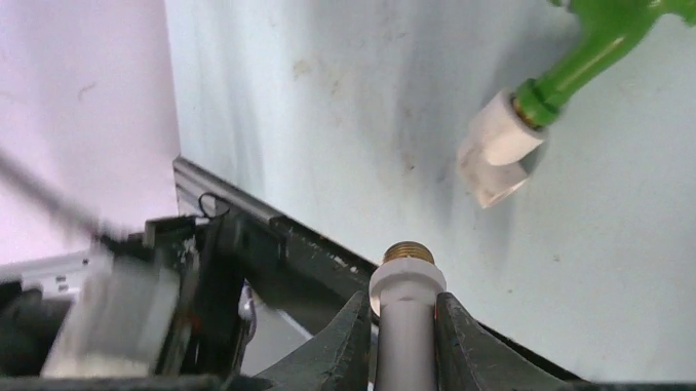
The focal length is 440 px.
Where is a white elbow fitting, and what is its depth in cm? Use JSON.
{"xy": [500, 141], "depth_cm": 24.7}
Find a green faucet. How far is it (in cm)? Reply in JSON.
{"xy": [618, 21], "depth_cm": 20.1}
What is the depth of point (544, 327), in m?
0.295
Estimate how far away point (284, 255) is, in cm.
54.2
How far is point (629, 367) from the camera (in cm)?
25.7
